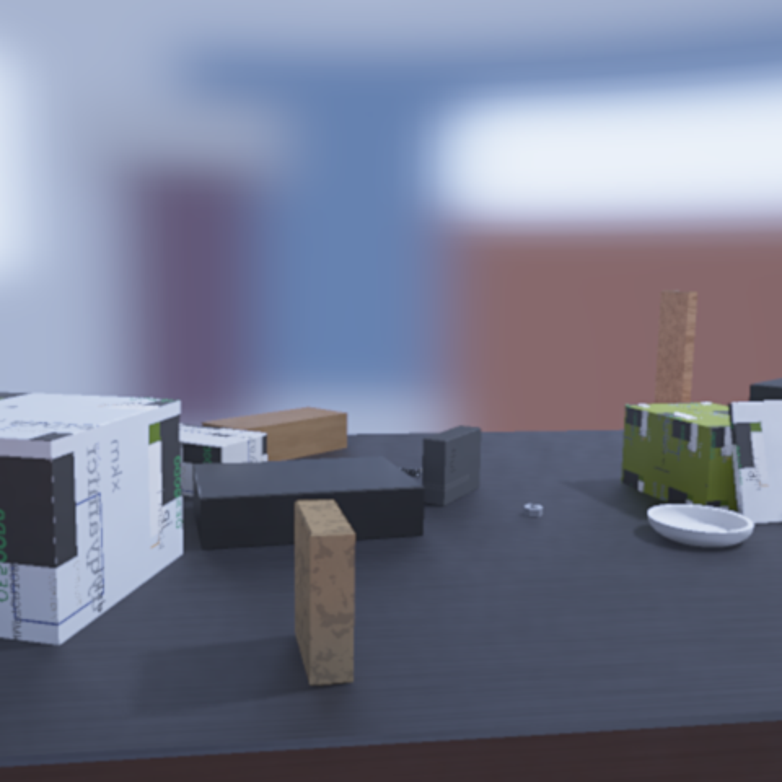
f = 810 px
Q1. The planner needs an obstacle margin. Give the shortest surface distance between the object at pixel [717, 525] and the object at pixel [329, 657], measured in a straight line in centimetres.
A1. 21 centimetres.

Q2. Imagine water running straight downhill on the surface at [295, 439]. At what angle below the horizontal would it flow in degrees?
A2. 90°.

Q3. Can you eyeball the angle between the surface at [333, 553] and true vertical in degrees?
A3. 0°.

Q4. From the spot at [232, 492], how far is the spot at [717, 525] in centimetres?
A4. 28 centimetres.

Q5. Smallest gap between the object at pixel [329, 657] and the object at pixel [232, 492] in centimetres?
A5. 11 centimetres.

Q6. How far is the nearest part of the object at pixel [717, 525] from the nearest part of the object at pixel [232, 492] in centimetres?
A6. 13 centimetres.

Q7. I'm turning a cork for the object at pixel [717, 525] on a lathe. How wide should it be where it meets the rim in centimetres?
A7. 5 centimetres.

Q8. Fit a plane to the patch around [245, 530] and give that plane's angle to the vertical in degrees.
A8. 0°.

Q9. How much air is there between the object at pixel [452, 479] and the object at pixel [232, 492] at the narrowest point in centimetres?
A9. 2 centimetres.

